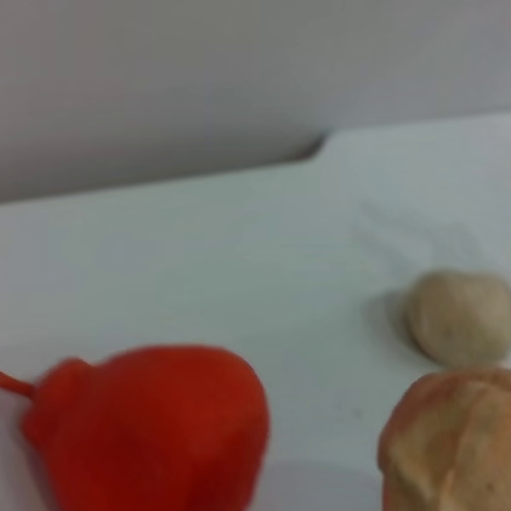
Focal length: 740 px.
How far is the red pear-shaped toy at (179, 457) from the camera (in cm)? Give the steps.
Actual span: about 7.6 cm
Edges: (47, 478), (265, 444)
Span in pixels = sqrt((265 - 47)^2 + (478 - 444)^2) = 221 px
Depth = focal length * actual span / span in pixels = 740 * 7.6 / 221 = 25.4 cm
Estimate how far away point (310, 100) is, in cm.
45.6
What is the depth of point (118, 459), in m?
0.237
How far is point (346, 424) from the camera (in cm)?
34.2
